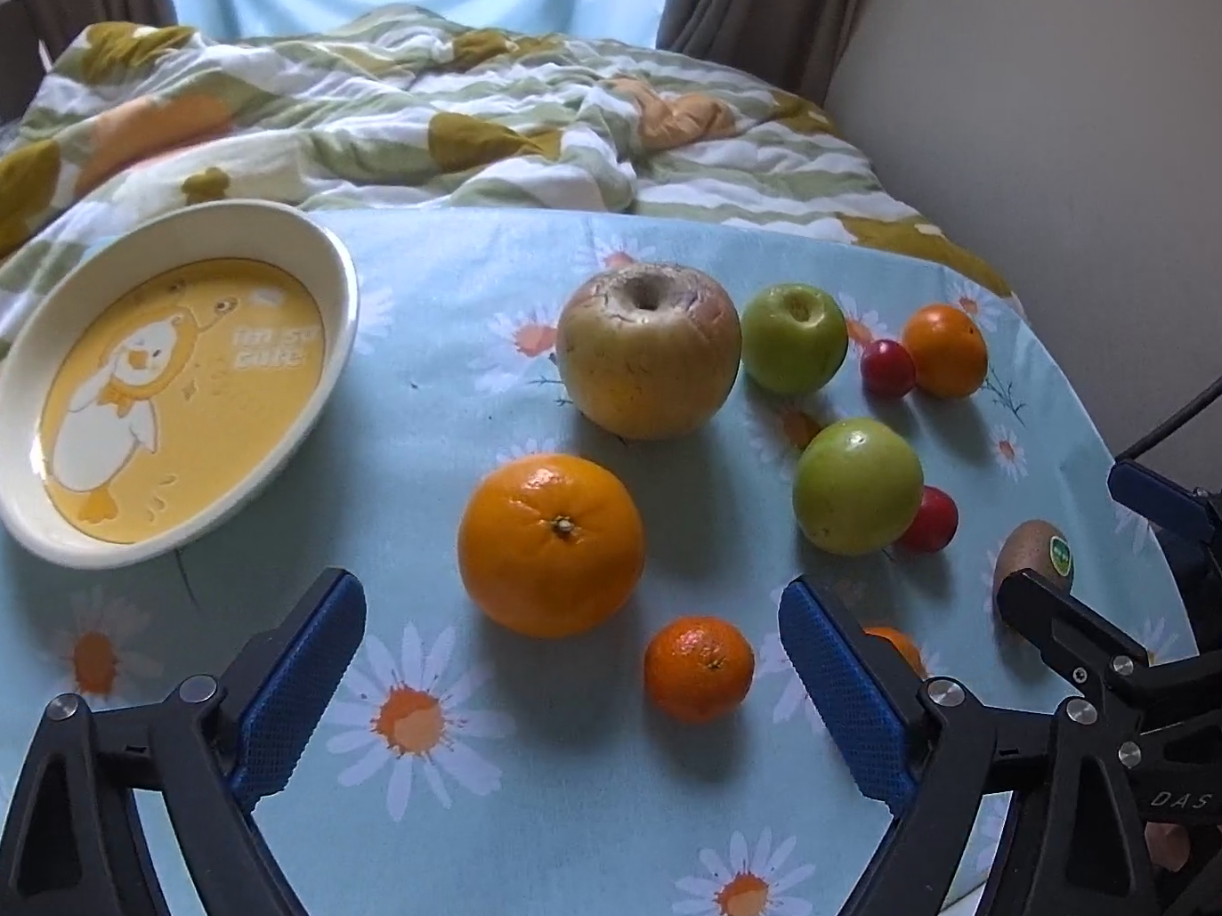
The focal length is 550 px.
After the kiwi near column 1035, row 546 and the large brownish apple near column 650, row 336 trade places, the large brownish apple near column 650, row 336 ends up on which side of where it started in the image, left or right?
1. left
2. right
2
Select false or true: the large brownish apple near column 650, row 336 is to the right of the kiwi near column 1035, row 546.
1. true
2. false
2
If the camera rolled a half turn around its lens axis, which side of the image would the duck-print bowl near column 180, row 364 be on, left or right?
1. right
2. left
1
